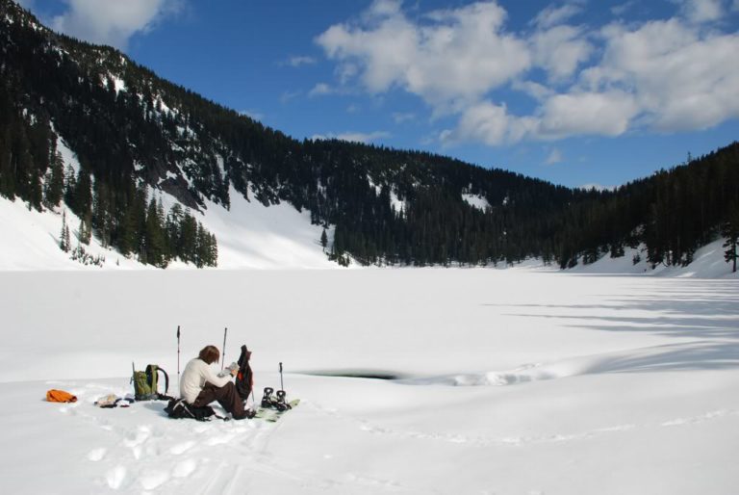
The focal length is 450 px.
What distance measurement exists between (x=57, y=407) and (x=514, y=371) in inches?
384

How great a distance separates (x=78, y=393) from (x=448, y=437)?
7.33m

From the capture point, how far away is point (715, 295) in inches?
1165

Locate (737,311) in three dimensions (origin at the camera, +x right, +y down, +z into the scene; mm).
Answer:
(17227, 2995, 21219)

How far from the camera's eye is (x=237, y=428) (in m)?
7.33

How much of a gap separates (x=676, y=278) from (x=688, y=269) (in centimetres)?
708

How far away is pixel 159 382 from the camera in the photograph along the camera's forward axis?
11.3 metres

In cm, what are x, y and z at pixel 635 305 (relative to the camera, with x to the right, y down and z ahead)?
(1433, 314, 2442)

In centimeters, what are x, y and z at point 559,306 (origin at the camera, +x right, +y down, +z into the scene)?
(1056, 329, 2519)

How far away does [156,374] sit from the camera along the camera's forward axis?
9.01m

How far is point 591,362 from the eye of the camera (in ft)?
37.9

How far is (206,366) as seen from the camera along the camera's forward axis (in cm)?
801

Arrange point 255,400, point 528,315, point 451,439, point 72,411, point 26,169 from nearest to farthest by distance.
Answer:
1. point 451,439
2. point 72,411
3. point 255,400
4. point 528,315
5. point 26,169

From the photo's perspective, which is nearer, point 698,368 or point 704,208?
point 698,368

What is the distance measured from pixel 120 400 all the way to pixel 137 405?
0.32 metres

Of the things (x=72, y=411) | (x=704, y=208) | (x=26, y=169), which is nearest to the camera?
(x=72, y=411)

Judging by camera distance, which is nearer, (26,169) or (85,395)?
(85,395)

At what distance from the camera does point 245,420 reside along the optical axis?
7.75 meters

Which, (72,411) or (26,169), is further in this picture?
(26,169)

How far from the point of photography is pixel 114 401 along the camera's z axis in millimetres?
8312

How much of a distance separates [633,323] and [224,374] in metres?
17.1

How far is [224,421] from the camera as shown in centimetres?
771

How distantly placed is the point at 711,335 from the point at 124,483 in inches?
684
